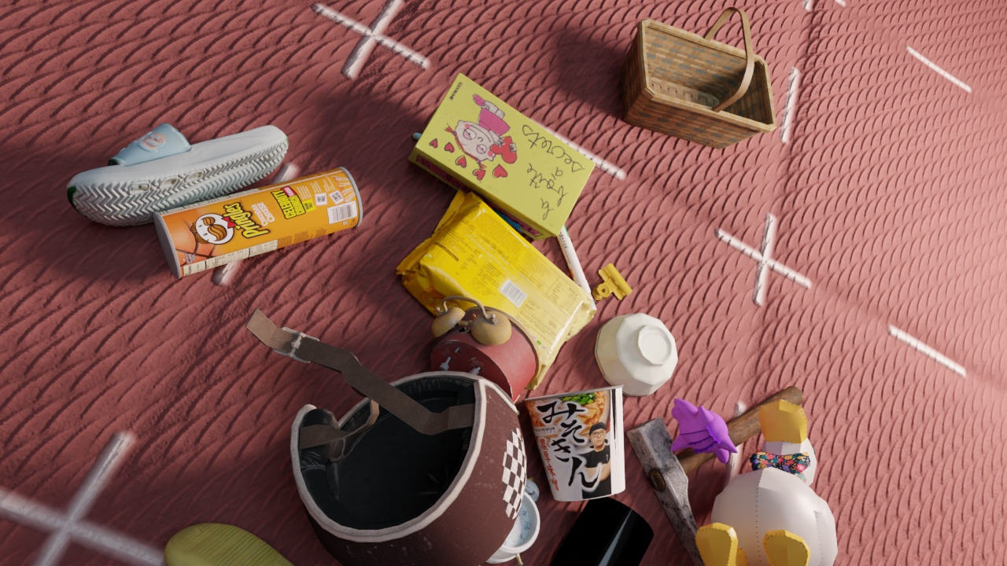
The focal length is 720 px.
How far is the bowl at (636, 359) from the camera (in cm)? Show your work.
Edge pixels: (594, 354), (678, 354)
Physical size across the view ≈ 11.4 cm
Size in the image = 678 - 594 = 84 px
Distance = focal length · physical size / size in the image = 720 · 11.4 / 84 = 97.7 cm
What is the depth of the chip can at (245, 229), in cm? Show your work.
Edge pixels: (161, 248), (358, 190)
Physical size across the view ≈ 23.6 cm
Size in the image = √((358 - 161)² + (248 - 190)²) = 205 px
Distance = focal length · physical size / size in the image = 720 · 23.6 / 205 = 82.9 cm
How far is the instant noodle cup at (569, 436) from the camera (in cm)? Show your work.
Edge pixels: (577, 391), (577, 501)
Physical size across the view ≈ 13.2 cm
Size in the image = 501 - 391 = 110 px
Distance = focal length · physical size / size in the image = 720 · 13.2 / 110 = 86.4 cm
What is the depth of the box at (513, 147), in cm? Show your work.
Edge pixels: (431, 116), (574, 206)
Physical size across the view ≈ 22.6 cm
Size in the image = √((574 - 431)² + (206 - 116)²) = 169 px
Distance = focal length · physical size / size in the image = 720 · 22.6 / 169 = 96.3 cm
